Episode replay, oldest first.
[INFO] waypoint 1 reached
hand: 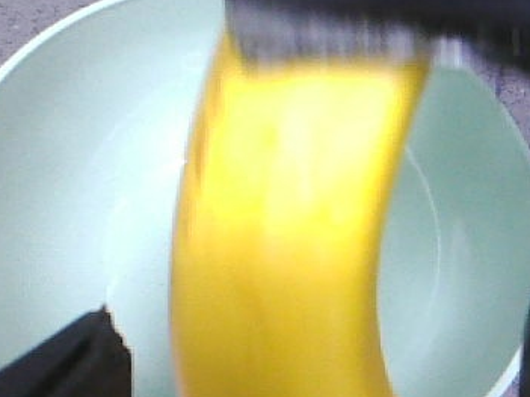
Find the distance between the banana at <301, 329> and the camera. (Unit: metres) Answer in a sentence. I'd estimate 0.121 meters.
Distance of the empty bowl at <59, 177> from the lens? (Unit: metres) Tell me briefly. About 0.295 meters from the camera.
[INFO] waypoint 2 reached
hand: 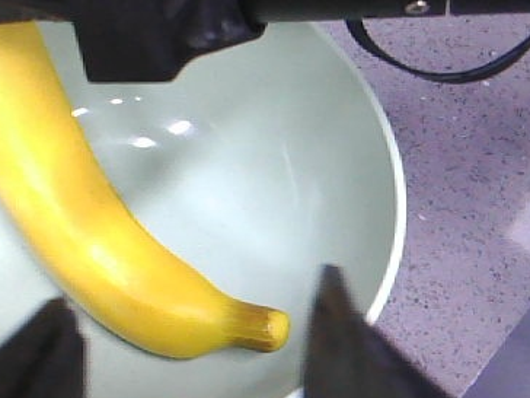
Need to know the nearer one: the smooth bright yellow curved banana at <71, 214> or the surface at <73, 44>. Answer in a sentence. The smooth bright yellow curved banana at <71, 214> is closest.
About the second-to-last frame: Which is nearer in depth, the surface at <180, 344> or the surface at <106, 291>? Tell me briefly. The surface at <180, 344>, I think.
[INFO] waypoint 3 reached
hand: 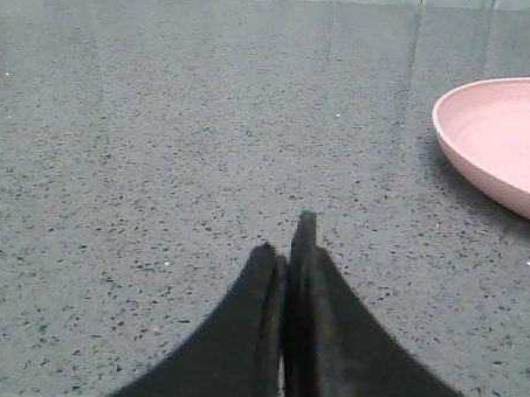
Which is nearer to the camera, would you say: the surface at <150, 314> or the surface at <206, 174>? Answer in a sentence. The surface at <150, 314> is closer to the camera.
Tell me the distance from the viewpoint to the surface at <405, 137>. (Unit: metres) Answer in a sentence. The surface at <405, 137> sits about 0.366 meters away.
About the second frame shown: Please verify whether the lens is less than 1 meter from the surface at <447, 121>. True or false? true
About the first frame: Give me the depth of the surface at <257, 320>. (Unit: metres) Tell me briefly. About 0.122 meters from the camera.
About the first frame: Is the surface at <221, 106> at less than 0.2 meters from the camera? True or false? true
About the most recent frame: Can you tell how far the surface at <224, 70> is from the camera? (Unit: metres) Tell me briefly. 0.476 meters from the camera.
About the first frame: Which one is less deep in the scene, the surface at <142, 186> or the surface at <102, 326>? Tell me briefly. The surface at <102, 326>, by the look of it.
